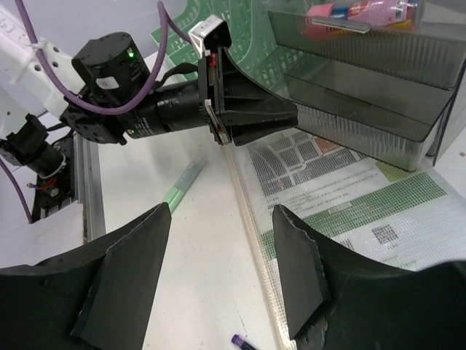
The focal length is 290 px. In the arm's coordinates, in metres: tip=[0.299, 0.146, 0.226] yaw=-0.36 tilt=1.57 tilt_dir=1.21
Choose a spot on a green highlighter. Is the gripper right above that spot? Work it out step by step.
Green highlighter: pixel (175, 193)
Where the gripper would land: (287, 311)
Error right in the image ≈ -0.152 m
Error up in the image ≈ 0.181 m
Image right, in the arm's axes = (cos(yaw), sin(yaw)) = (cos(-0.36), sin(-0.36)) = (0.936, -0.352)
Image up, in the arm's axes = (-sin(yaw), cos(yaw)) = (0.352, 0.936)
Move = error right × image right + error up × image up = -0.152 × (0.936, -0.352) + 0.181 × (0.352, 0.936) = (-0.079, 0.223) m
Goal = tip + move = (0.299, 0.146) + (-0.079, 0.223) = (0.220, 0.369) m
Length of the move = √((-0.079)² + 0.223²) = 0.237 m
Lined up (within 0.02 m)? 0.237 ≥ 0.02, so no
